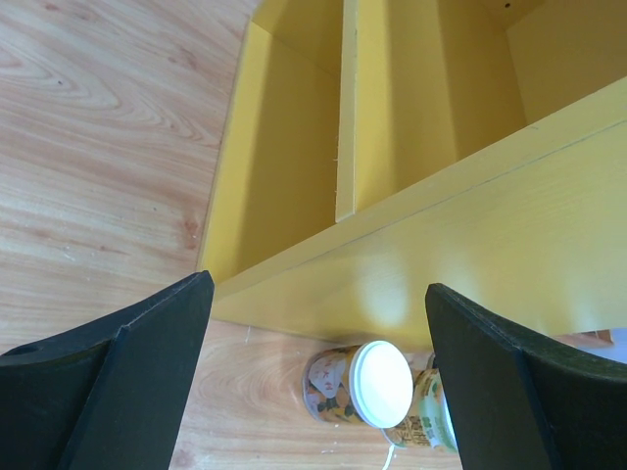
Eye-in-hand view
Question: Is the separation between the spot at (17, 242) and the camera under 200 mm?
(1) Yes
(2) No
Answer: 2

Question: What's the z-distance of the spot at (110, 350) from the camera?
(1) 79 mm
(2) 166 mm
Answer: 1

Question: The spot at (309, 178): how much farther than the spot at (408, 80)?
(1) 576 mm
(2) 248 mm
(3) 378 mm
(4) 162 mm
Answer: 4

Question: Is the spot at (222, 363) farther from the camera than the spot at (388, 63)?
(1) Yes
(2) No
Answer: 1

